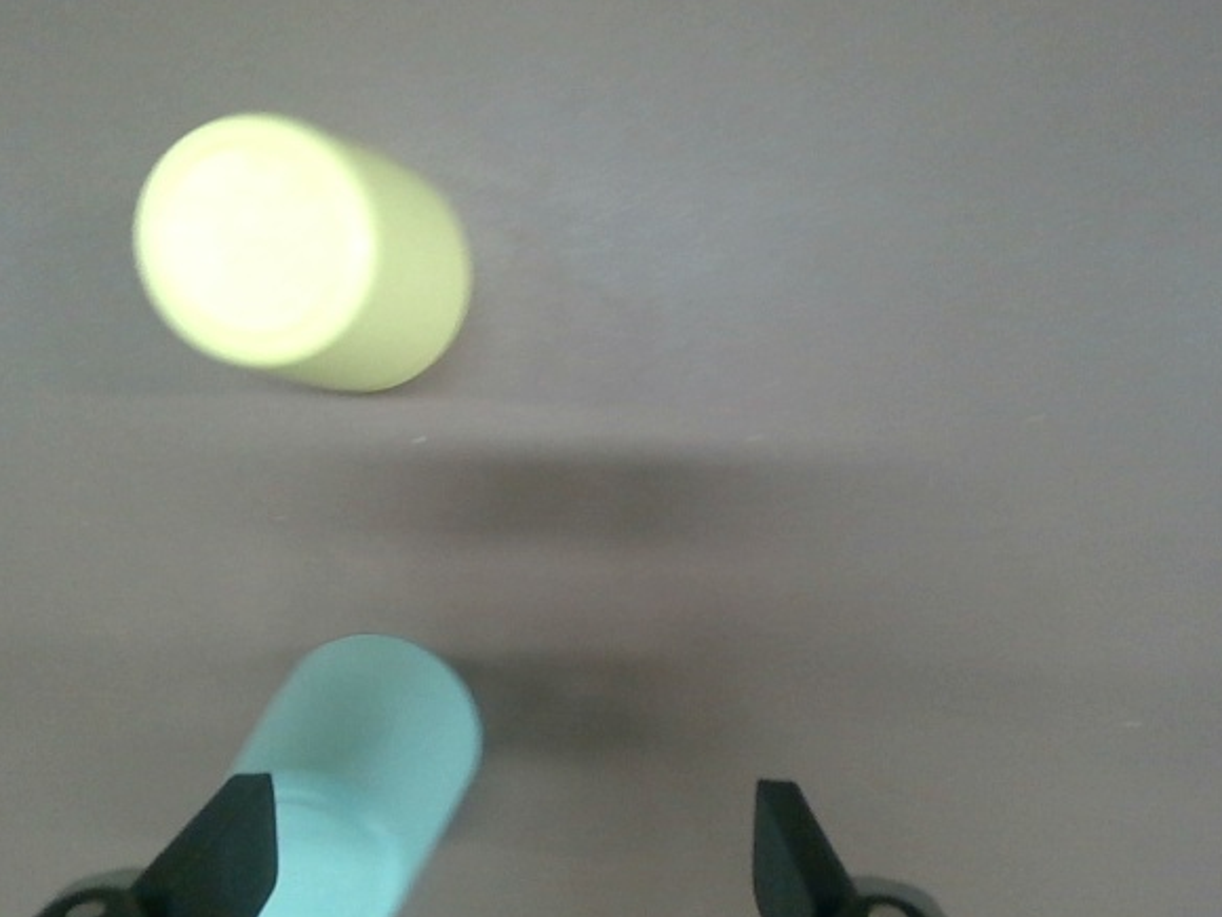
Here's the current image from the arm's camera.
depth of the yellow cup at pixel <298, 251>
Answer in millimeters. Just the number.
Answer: 187
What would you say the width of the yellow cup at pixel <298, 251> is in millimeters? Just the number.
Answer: 57
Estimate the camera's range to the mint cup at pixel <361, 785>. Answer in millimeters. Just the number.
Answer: 218
